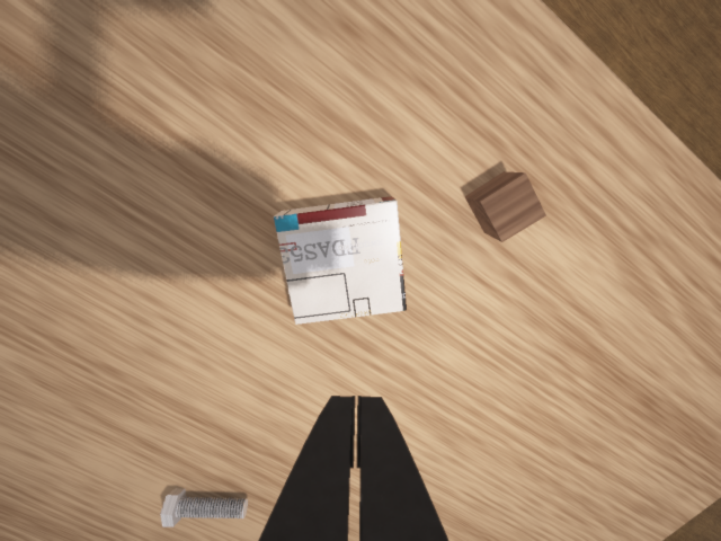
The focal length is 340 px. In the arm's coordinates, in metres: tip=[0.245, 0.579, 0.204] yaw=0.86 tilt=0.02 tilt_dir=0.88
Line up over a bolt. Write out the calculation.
Bolt: at (199, 507)
Spot straight below the gripper: (353, 290)
Error right in the picture ≈ -0.135 m
Error up in the picture ≈ -0.215 m
Picture right, in the arm's axes = (cos(yaw), sin(yaw)) = (cos(0.86), sin(0.86)) = (0.652, 0.758)
Picture up, in the arm's axes = (-sin(yaw), cos(yaw)) = (-0.758, 0.652)
Move = error right · picture right + error up · picture up = -0.135 · (0.652, 0.758) + (-0.215) · (-0.758, 0.652) = (0.075, -0.243) m
New position = tip + move = (0.245, 0.579) + (0.075, -0.243) = (0.320, 0.336) m
Length of the move = √(0.075² + (-0.243)²) = 0.254 m
Lined up before moving (within 0.02 m)? 0.254 ≥ 0.02, so no
